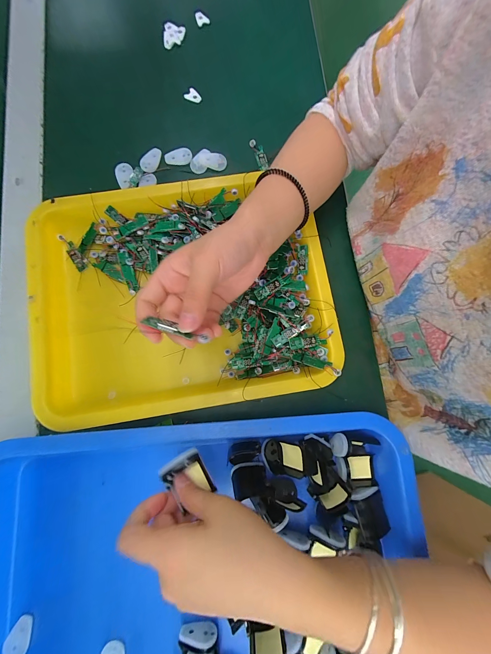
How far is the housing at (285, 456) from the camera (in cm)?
26.5
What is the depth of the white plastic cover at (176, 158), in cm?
34.0
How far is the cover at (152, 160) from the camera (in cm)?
33.8
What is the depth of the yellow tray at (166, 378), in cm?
30.0
